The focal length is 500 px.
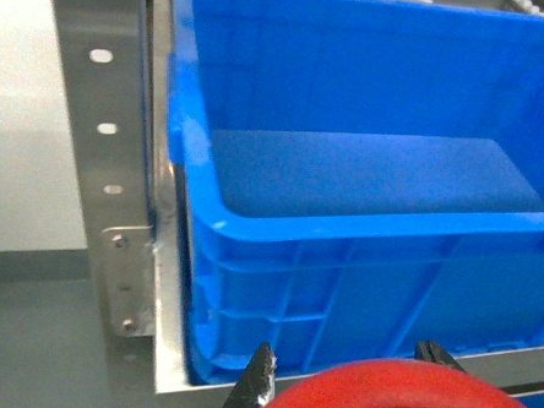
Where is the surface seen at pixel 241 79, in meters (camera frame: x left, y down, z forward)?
(0.030, -0.127, 0.526)

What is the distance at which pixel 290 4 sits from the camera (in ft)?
1.581

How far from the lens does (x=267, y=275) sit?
266mm

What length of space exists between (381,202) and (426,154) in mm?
112

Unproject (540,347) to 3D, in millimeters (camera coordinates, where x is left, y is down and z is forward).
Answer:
(-223, 119, 389)

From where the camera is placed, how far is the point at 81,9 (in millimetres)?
321

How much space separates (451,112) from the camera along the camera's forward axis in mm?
602

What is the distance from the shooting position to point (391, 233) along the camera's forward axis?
0.248m

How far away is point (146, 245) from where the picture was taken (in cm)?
40.7

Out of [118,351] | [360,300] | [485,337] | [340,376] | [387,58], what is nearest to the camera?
[340,376]

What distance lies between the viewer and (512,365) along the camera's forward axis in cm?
39.5

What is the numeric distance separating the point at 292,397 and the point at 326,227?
0.175 metres

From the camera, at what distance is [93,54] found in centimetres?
33.4

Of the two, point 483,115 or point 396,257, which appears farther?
point 483,115

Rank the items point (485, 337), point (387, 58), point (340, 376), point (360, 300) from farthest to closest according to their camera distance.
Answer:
point (387, 58) → point (485, 337) → point (360, 300) → point (340, 376)

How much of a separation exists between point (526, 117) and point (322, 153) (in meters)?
0.256

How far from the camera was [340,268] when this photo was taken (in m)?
0.270

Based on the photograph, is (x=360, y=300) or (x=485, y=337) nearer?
(x=360, y=300)

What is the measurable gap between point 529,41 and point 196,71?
416 millimetres

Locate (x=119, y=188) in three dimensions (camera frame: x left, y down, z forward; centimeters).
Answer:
(11.3, -1.1, 38.3)

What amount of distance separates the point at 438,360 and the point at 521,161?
0.576 metres

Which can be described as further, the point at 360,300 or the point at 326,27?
the point at 326,27

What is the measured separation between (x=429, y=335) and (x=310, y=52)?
311 mm
